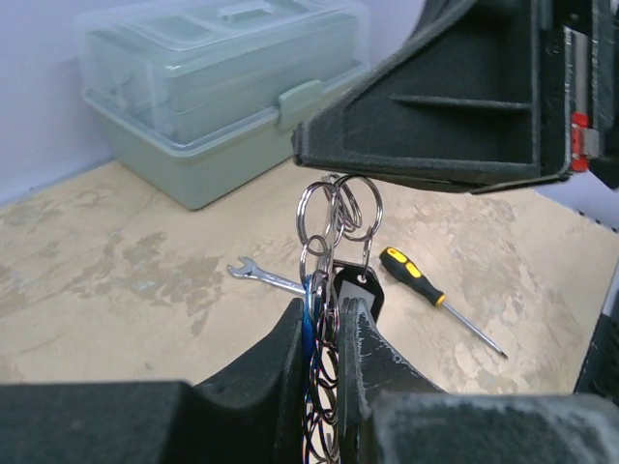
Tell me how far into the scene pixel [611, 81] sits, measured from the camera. 13.1 cm
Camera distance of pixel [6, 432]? 3.3 cm
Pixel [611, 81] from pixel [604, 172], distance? 8.9 cm
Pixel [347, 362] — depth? 8.7 cm
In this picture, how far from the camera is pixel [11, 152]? 59.6 cm
